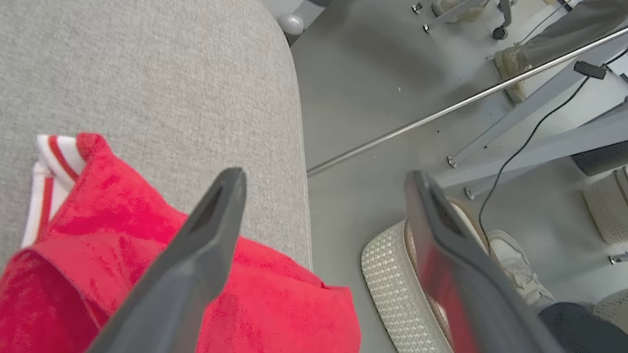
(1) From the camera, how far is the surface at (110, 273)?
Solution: approx. 0.14 m
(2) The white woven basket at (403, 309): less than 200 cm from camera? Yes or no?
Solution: yes
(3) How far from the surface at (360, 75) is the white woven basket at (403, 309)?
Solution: approx. 0.64 m
